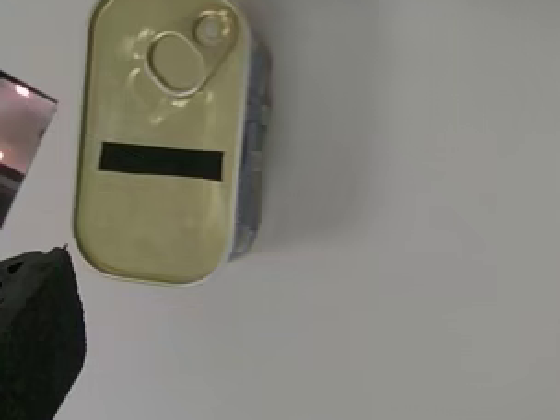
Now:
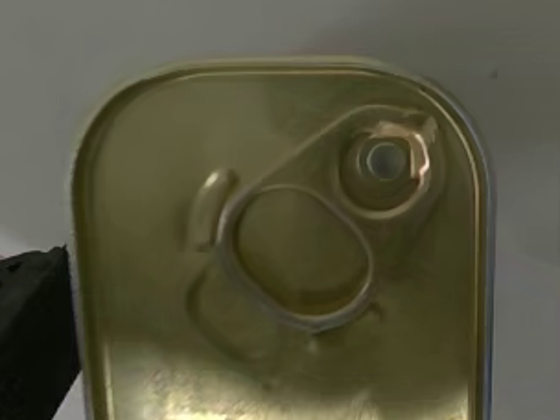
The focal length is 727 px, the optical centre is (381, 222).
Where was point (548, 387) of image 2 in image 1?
[321, 198]
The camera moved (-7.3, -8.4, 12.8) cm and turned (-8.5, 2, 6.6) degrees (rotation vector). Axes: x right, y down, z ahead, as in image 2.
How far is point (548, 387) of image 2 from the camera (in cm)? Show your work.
In image 1: (321, 198)
Lens distortion: small
Without the rotation = (321, 198) rotated by (8.5, -2, -6.6) degrees = (286, 97)
Parallax in y = 97 - 387 = -290 px
Pixels from centre = 97 - 222 = -125 px
Depth = (focal length * move down - pixels from centre * move ahead) / parallax = (727 * (-8.4) - (-125) * 12.8) / (-290) = (-6106.8 - (-1600)) / (-290) = -4506.8 / (-290) = 15.5 cm
